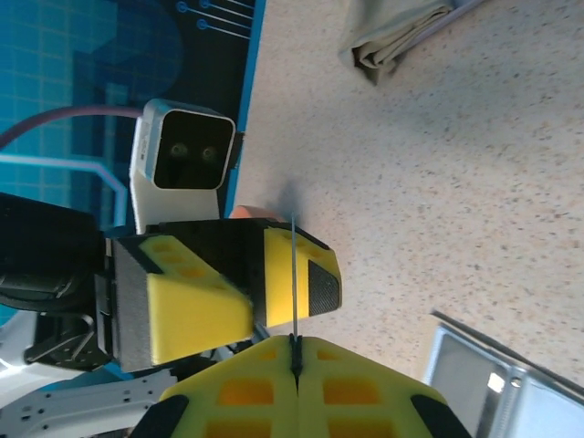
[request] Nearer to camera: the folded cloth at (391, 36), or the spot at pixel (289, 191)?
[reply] folded cloth at (391, 36)
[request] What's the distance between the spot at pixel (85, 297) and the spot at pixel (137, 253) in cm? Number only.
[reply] 11.7
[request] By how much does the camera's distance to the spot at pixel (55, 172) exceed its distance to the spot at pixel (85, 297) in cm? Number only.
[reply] 41.2
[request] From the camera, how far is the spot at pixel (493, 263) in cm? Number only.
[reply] 26.6
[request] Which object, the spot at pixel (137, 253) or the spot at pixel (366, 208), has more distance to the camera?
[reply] spot at pixel (366, 208)
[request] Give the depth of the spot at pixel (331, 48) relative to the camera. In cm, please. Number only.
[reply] 45.4
